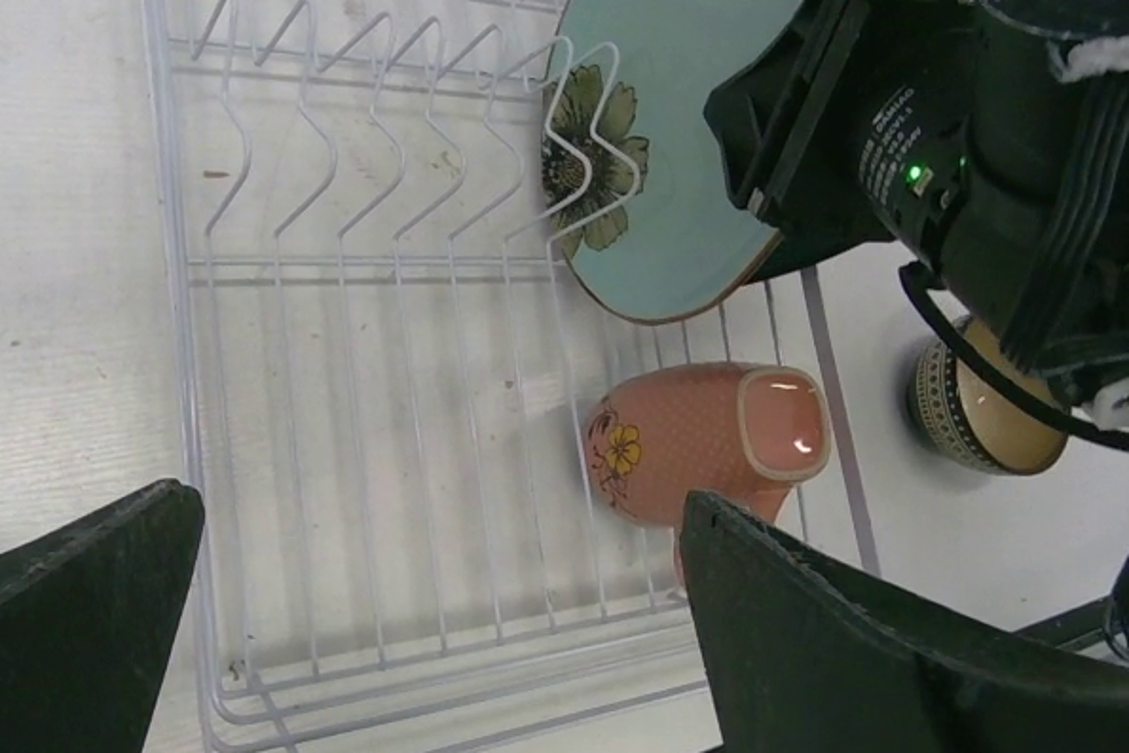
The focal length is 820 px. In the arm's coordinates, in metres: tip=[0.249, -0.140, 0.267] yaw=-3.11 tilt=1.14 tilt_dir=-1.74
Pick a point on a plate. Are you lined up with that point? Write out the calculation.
Plate: at (689, 2)
Spot straight below the gripper: (232, 551)
Offset right in the picture ≈ 0.171 m
Offset up in the picture ≈ 0.251 m
Picture right, in the arm's axes = (cos(yaw), sin(yaw)) = (cos(-3.11), sin(-3.11)) = (-1.000, -0.032)
Picture up, in the arm's axes = (-sin(yaw), cos(yaw)) = (0.032, -1.000)
Move = offset right × picture right + offset up × picture up = 0.171 × (-1.000, -0.032) + 0.251 × (0.032, -1.000) = (-0.163, -0.256) m
New position = tip + move = (0.249, -0.140) + (-0.163, -0.256) = (0.086, -0.396) m
Length of the move = √((-0.163)² + (-0.256)²) = 0.303 m
Lined up (within 0.02 m)? 0.303 ≥ 0.02, so no
